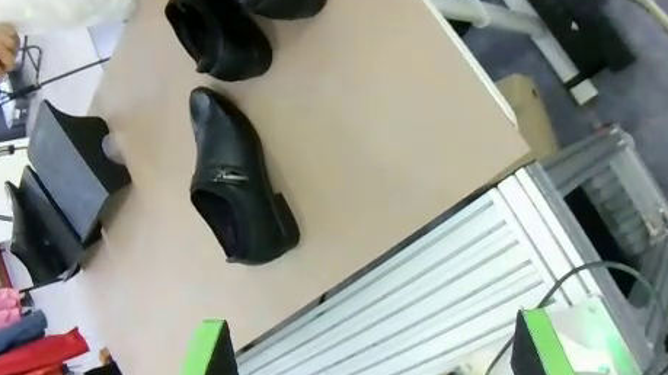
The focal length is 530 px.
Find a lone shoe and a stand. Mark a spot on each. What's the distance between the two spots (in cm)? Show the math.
Lone shoe: pixel (237, 182), depth ≈ 65.8 cm
Stand: pixel (67, 173), depth ≈ 95.4 cm
Offset in the image plane ≈ 43.9 cm
Depth offset = 95.4 - 65.8 = 29.6 cm
Straight-line distance = √(offset in the image plane² + depth offset²) = √(43.9² + 29.6²) = 52.9 cm
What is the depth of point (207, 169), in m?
0.672
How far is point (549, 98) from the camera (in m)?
1.337
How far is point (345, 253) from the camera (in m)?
0.653
